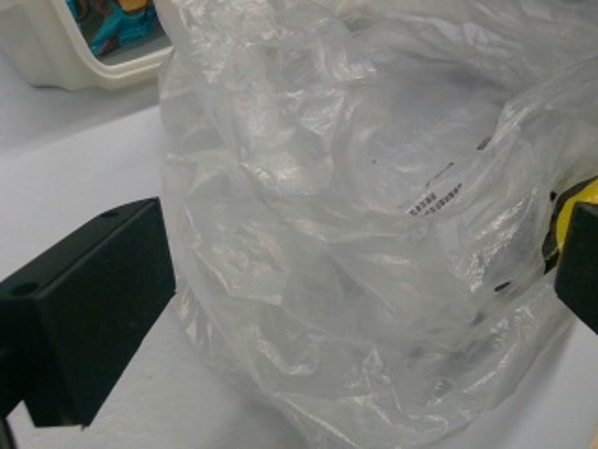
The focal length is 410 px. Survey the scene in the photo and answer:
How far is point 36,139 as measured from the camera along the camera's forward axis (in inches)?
9.09

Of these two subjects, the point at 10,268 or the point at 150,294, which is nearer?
the point at 150,294

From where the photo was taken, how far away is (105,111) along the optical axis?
0.823ft

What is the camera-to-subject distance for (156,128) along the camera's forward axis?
0.802 feet

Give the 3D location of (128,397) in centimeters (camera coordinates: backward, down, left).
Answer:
(-14.8, 6.1, 6.0)

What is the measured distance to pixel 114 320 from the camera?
76 millimetres

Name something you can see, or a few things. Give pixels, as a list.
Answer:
- plastic bag (361, 214)

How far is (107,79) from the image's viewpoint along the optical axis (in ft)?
0.818

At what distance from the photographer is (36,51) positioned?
0.235 meters

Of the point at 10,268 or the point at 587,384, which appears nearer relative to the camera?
the point at 587,384

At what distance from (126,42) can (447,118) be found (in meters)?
0.221

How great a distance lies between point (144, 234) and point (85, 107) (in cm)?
20.2

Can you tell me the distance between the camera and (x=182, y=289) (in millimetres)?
176

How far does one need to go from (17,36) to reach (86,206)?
0.341 ft

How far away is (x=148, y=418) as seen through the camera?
0.145m

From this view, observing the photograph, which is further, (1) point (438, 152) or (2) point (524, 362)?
(1) point (438, 152)

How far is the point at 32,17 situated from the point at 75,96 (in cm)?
4.9

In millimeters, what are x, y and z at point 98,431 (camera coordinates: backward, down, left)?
(-141, 69, 67)
